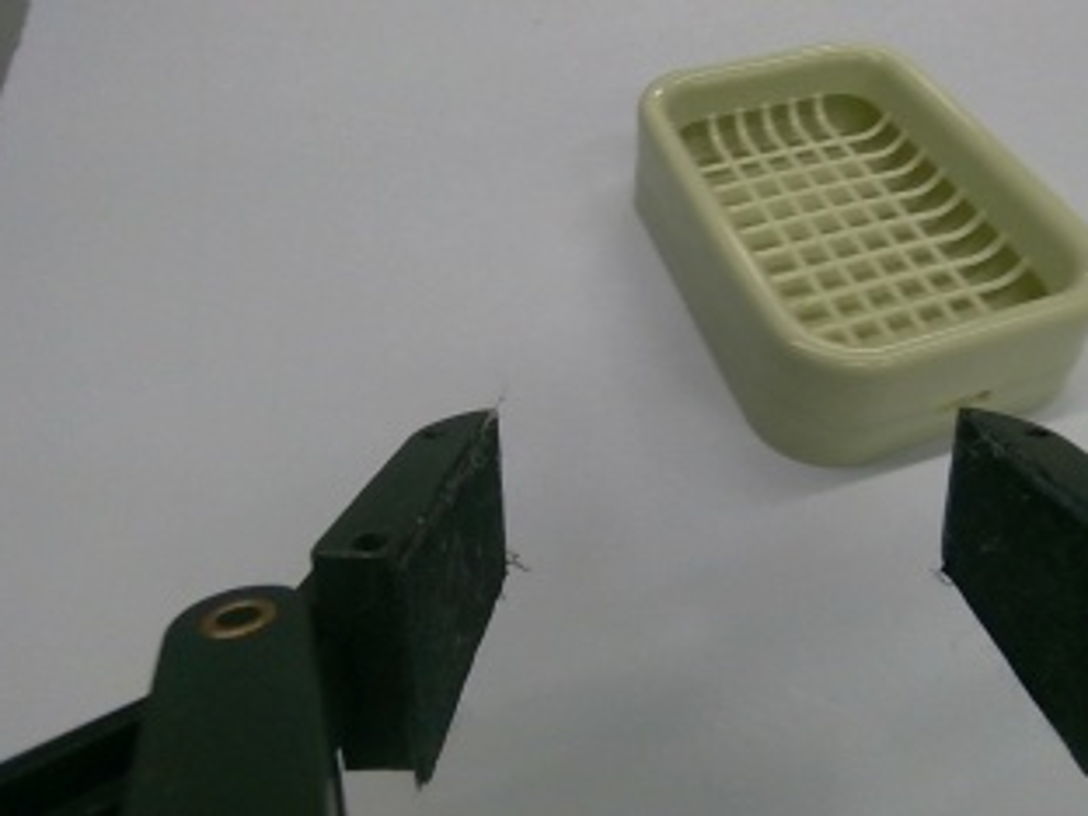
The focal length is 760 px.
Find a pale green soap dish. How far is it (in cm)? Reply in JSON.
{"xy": [890, 273], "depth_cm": 19.2}
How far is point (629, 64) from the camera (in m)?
0.29
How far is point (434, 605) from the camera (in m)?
0.08
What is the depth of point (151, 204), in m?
0.24
